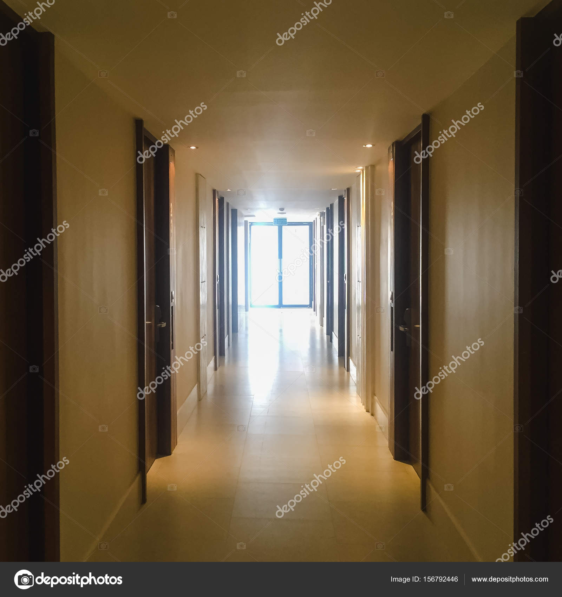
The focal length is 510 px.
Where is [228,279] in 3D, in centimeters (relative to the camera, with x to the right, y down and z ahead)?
(-105, -38, 1017)

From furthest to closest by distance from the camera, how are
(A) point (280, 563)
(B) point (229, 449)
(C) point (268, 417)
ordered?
(C) point (268, 417) > (B) point (229, 449) > (A) point (280, 563)

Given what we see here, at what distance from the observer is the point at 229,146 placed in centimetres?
474

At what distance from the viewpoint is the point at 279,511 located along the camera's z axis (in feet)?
11.5

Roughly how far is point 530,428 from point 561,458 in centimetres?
15

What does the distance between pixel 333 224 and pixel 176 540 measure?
767 centimetres

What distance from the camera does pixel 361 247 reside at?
250 inches

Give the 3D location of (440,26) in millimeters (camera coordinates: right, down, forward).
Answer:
(712, -1212, 2275)

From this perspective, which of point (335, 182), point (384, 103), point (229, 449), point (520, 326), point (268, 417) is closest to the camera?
point (520, 326)

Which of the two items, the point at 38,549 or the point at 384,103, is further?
the point at 384,103

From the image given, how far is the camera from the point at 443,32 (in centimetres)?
232

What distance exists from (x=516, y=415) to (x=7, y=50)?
262 centimetres

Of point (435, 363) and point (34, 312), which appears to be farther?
point (435, 363)

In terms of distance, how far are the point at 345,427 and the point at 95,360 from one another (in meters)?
3.11

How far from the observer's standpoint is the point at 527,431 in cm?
213

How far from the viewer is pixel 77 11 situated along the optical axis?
2.10 metres

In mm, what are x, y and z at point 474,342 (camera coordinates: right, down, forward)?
(1051, 237, 2768)

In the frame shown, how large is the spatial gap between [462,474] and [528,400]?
1.01 meters

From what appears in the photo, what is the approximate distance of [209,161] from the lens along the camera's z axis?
554cm

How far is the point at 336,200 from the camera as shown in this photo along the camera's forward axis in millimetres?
9648

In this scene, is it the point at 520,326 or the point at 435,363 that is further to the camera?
the point at 435,363

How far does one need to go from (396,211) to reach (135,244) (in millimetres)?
2280

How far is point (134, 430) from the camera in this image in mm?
3744
